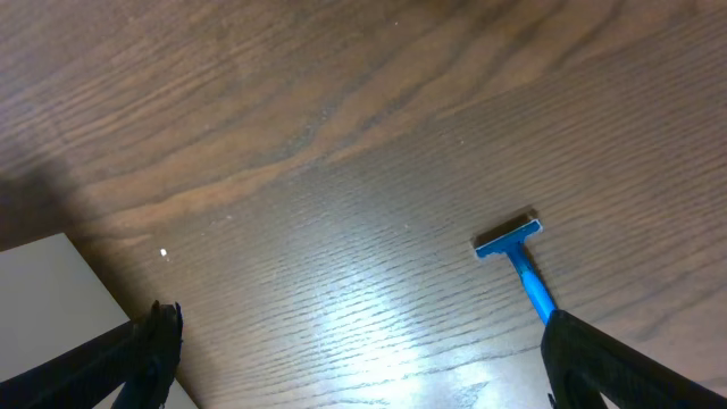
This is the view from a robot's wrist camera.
The distance from the gripper fingertips to the blue razor at (503, 240) is what? [inches] Answer in a sentence. Measured from the fingertips, the blue razor at (503, 240) is 6.3 in away.
